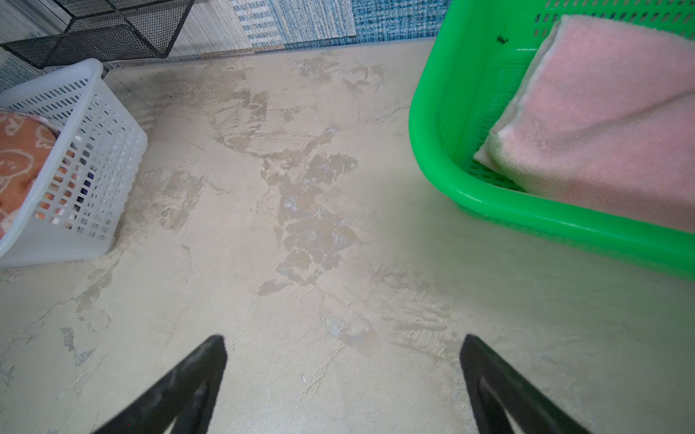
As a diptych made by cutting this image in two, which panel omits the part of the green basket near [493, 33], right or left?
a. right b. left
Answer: b
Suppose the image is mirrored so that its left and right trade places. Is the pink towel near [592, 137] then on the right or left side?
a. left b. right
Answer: a
